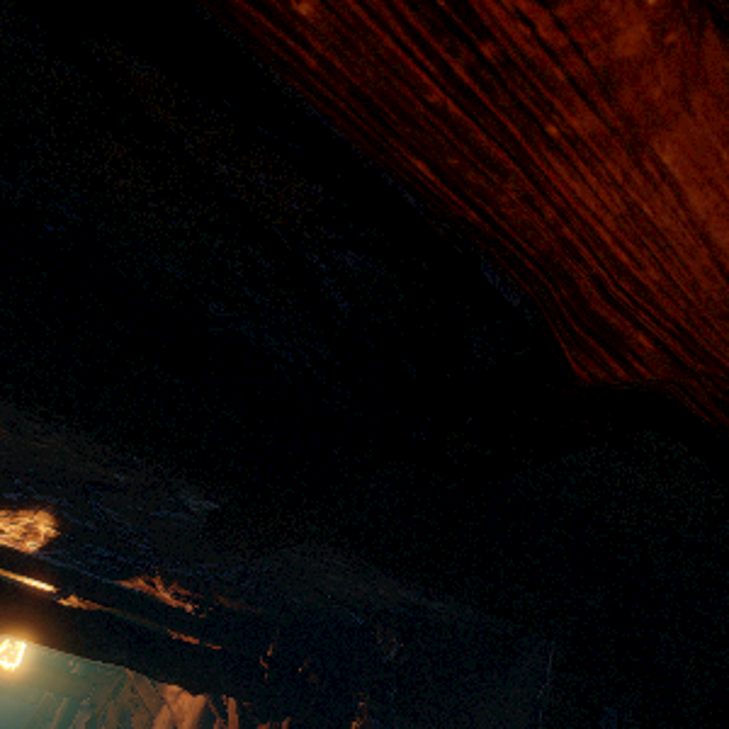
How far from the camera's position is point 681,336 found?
0.93 meters

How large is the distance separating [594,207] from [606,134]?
0.25 feet

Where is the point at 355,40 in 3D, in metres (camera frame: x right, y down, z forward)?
(0.00, -0.28, 0.78)

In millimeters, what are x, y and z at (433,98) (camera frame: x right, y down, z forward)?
(75, -245, 801)

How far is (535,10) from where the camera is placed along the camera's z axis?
70 centimetres

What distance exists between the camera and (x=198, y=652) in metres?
6.38

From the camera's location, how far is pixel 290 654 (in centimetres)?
702

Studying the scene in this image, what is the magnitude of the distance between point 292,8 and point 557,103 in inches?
9.8

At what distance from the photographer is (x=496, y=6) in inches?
28.1

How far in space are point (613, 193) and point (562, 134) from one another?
9 cm

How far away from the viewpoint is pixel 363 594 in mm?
5723

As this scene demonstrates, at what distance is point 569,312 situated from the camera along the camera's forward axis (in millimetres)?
937

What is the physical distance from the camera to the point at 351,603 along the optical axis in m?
6.05

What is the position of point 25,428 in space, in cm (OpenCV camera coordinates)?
(-178, 41, 462)

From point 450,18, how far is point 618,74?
158 millimetres

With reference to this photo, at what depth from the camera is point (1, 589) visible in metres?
5.96
